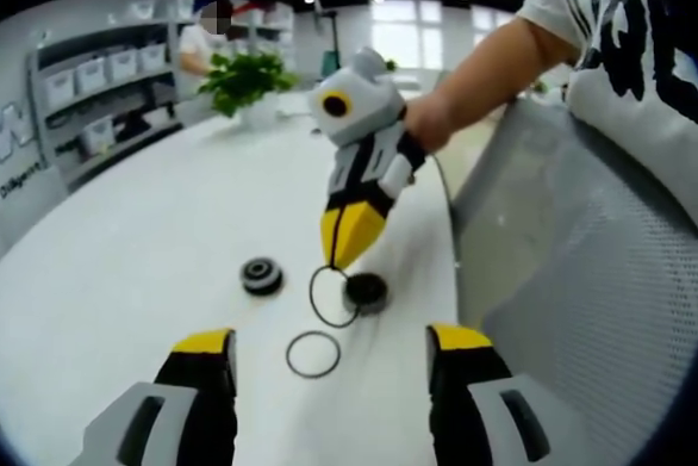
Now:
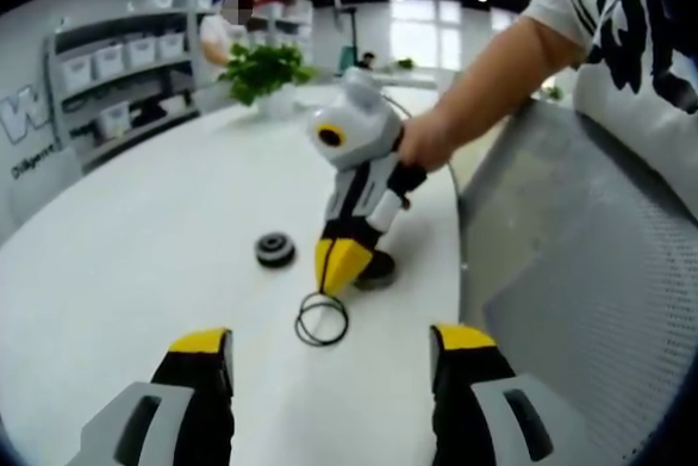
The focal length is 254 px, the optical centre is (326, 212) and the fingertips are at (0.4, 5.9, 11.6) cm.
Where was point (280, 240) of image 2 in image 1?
[266, 267]
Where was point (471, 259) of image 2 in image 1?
[465, 267]
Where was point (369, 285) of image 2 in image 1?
[363, 311]
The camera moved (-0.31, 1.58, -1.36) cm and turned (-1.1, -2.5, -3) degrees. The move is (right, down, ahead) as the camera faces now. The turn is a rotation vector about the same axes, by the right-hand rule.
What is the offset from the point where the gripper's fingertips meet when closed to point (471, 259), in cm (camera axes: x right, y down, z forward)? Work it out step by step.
In image 1: (465, 267)
Lens distortion: too large to triangulate
Depth ≈ 28.1 cm
Right of the camera ≈ 18.4 cm
Down from the camera ≈ 5.9 cm
From the fingertips = (right, down, depth) - fingertips = (18.4, 5.9, 28.1) - (0.4, 5.9, 11.6) = (18.0, 0.0, 16.5) cm
If I closed now, would that point be between the fingertips? no
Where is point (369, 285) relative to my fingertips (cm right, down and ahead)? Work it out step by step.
In image 1: (363, 311)
Lens distortion: too large to triangulate
Depth ≈ 22.0 cm
Right of the camera ≈ 3.9 cm
Down from the camera ≈ 6.6 cm
From the fingertips = (right, down, depth) - fingertips = (3.9, 6.6, 22.0) - (0.4, 5.9, 11.6) = (3.5, 0.7, 10.4) cm
If I closed now, would that point be between the fingertips? no
